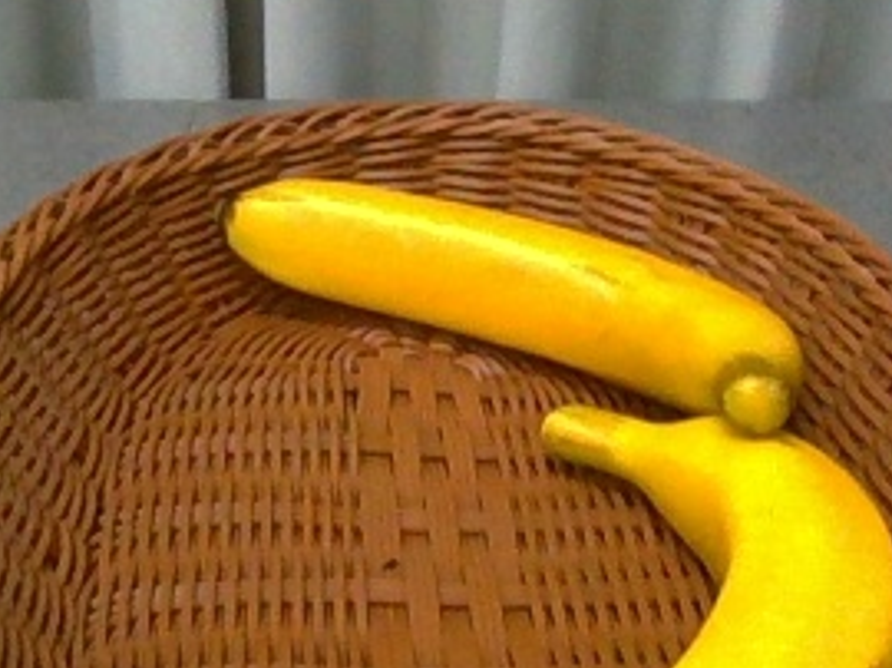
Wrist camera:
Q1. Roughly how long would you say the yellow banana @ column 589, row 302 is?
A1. 6.9 inches

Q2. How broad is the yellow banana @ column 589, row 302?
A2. 1.5 inches

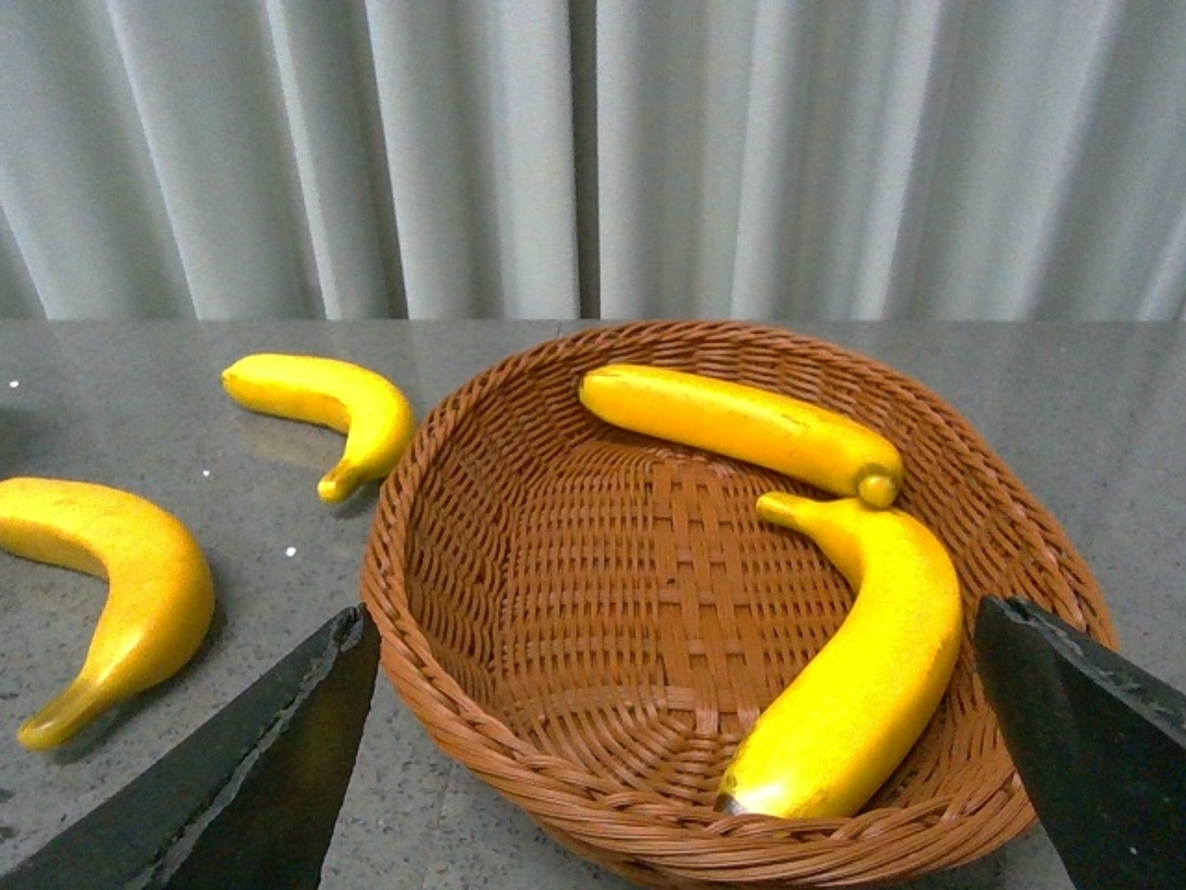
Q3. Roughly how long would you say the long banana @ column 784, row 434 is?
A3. 6.9 inches

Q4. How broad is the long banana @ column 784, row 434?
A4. 1.5 inches

